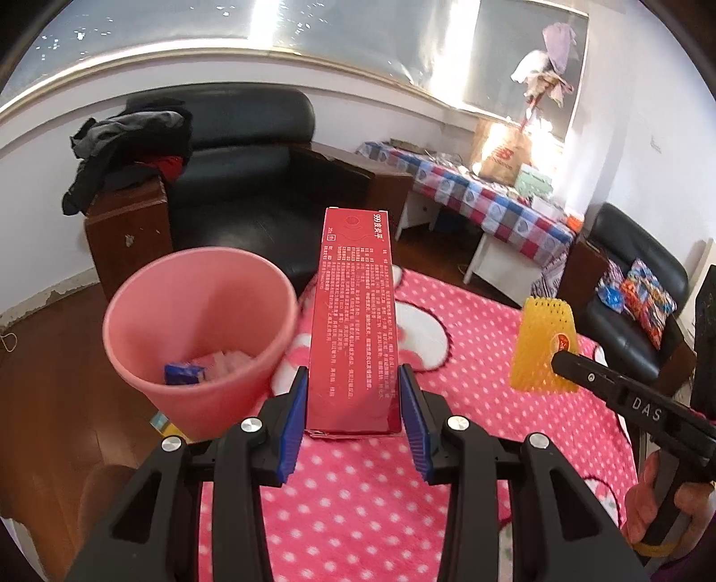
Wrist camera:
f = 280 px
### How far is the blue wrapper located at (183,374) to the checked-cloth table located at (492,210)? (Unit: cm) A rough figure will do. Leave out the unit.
132

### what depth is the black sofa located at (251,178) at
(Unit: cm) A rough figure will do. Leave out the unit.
91

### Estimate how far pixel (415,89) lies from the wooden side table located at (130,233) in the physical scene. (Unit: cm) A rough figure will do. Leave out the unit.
181

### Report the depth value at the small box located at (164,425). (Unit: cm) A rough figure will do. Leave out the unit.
35

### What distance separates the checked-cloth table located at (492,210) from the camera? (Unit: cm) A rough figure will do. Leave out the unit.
114

